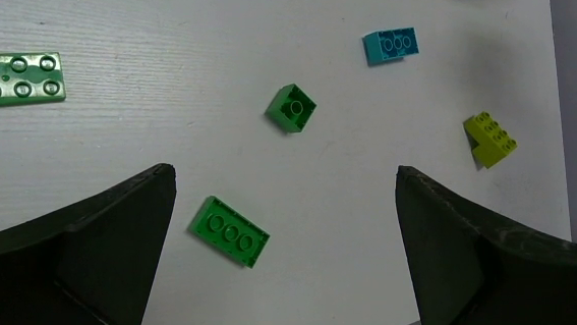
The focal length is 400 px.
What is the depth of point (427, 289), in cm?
11.2
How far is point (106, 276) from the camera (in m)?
0.098
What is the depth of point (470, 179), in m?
0.541
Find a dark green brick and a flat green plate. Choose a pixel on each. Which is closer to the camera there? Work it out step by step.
Dark green brick: at (231, 232), depth: about 33.1 cm
Flat green plate: at (20, 77), depth: about 25.6 cm
Comparison: 25.6 < 33.1
Closer: flat green plate
